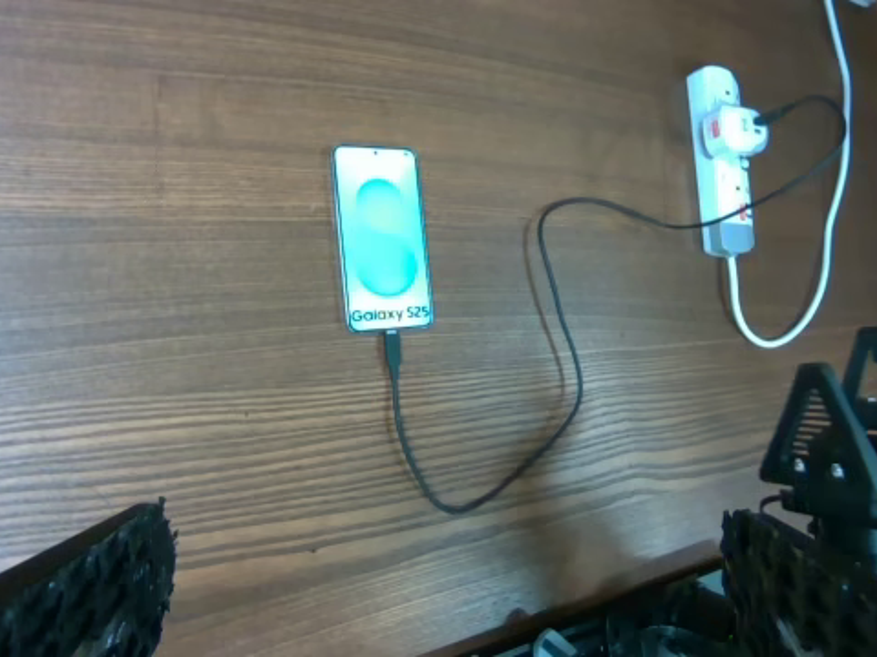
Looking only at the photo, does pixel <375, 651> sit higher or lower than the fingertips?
Lower
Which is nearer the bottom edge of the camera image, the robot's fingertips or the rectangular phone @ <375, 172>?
The robot's fingertips
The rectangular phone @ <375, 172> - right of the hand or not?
No
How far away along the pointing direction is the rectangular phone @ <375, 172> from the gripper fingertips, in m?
0.404
